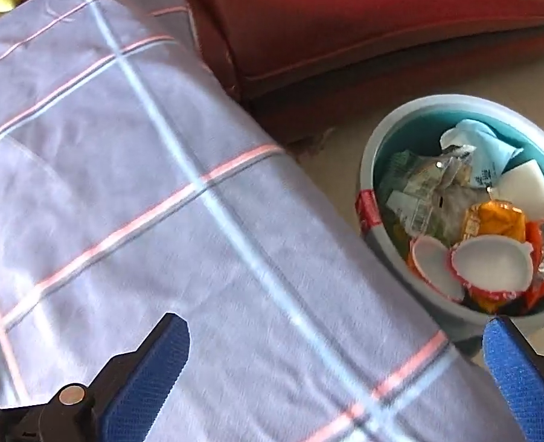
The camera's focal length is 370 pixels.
Input: Compare the depth of the surface at <226, 82> and the surface at <252, 384>. Which is farther?
(1) the surface at <226, 82> (2) the surface at <252, 384>
Output: (1) the surface at <226, 82>
Input: Tell me the distance between the surface at <502, 420> and the surface at <208, 60>.
(1) 700 millimetres (2) 1081 millimetres (3) 294 millimetres (4) 454 millimetres
Output: (4) 454 millimetres
Input: The surface at <258, 430> is how far from the camera?
(1) 243 millimetres (2) 155 millimetres (3) 99 millimetres (4) 381 millimetres
Output: (2) 155 millimetres
Input: Can you tell how far the surface at <502, 420> is from the camera?
(1) 296 millimetres (2) 147 millimetres
Output: (2) 147 millimetres
Input: Need depth of the surface at <96, 134> from the camera.
(1) 239 millimetres (2) 414 millimetres
Output: (1) 239 millimetres
